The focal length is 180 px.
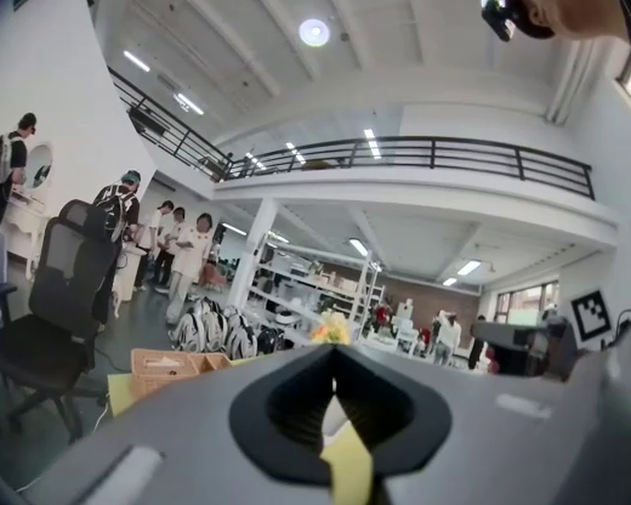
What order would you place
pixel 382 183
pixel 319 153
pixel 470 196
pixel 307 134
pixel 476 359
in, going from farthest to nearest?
pixel 307 134, pixel 476 359, pixel 319 153, pixel 382 183, pixel 470 196

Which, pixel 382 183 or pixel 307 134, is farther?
pixel 307 134

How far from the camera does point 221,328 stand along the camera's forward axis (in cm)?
206.9

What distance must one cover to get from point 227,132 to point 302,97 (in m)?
3.39

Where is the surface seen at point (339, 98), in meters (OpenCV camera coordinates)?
(0.511, -3.768, 3.701)

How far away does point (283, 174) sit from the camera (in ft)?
10.50

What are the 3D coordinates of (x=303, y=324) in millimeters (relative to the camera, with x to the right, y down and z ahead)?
(-196, 1167, 2837)

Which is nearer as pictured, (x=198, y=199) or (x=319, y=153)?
(x=319, y=153)

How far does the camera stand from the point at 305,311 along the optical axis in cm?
251.7

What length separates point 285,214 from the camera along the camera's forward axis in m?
4.45

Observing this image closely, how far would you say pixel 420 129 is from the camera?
2653mm

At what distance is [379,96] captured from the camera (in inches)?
126.14

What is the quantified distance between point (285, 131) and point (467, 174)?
6.46 meters

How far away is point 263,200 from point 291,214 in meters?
1.24

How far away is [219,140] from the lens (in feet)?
20.30

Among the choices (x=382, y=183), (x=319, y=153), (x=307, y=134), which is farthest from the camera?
(x=307, y=134)

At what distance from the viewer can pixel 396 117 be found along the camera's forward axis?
4545 mm

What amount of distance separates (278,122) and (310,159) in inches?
94.83

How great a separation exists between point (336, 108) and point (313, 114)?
26.81 inches

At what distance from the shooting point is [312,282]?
8.328ft

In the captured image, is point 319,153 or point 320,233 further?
point 320,233

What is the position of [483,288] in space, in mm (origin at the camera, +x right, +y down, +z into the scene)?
(6793, 1447, 5642)

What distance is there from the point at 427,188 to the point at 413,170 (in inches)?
12.19
